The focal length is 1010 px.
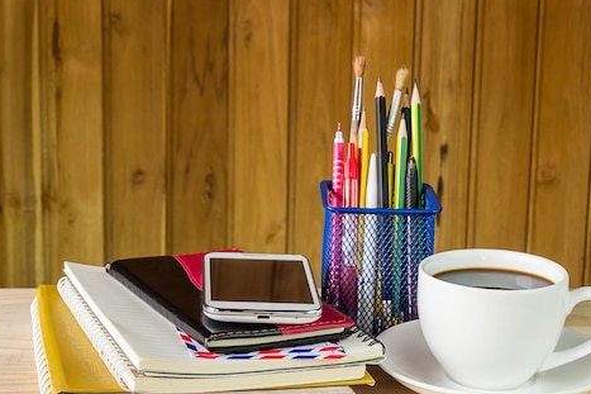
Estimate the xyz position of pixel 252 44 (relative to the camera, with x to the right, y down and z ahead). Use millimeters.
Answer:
(-83, -293, 1938)

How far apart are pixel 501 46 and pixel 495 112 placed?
5.1 inches

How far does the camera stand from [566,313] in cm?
79

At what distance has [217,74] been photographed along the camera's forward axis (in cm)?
194

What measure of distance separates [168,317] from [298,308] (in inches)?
4.4

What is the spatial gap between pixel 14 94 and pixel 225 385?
1305 mm

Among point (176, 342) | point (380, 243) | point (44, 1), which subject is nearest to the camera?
point (176, 342)

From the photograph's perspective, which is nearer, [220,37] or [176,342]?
[176,342]

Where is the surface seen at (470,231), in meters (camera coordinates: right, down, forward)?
(0.35, 0.07, 2.04)

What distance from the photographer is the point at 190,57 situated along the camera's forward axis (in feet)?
6.33

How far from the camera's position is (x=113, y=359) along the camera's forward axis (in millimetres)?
760

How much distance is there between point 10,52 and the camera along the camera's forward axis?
74.4 inches

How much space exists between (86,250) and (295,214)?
1.37 ft

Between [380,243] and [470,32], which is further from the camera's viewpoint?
[470,32]

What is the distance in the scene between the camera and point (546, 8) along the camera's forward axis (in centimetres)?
198

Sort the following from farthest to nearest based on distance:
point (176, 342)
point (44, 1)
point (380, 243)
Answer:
point (44, 1)
point (380, 243)
point (176, 342)

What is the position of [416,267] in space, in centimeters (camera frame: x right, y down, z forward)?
(11, 7, 94)

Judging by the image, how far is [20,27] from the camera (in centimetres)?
189

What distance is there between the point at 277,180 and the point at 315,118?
14 cm

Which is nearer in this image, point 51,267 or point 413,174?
point 413,174

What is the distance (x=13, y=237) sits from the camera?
1948 mm

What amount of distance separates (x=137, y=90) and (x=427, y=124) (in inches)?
22.6

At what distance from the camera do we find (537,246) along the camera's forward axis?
207 centimetres
